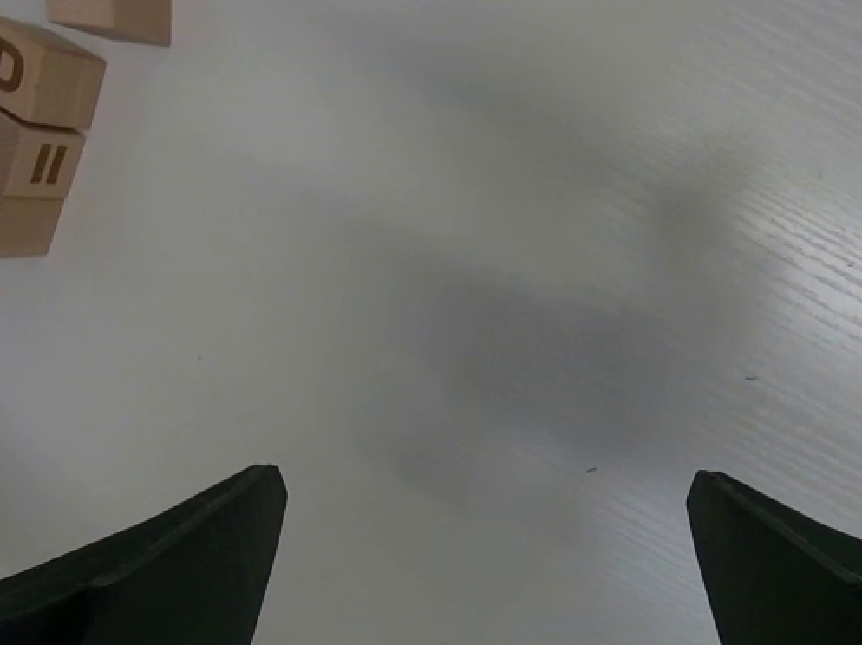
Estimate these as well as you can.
[request] The plain cube at <23, 158> would vanish from the frame earliest under a pan in which direction, left or right?
[reply] Right
[request] On a round trip from its current spot to the light-tan wooden block at <32, 71> and back, does the gripper's return leg head left in the camera view?
[reply] No
[request] If you cut the photo in half but wanted to keep the plain cube at <23, 158>, which half would you keep, right or left?
[reply] Left
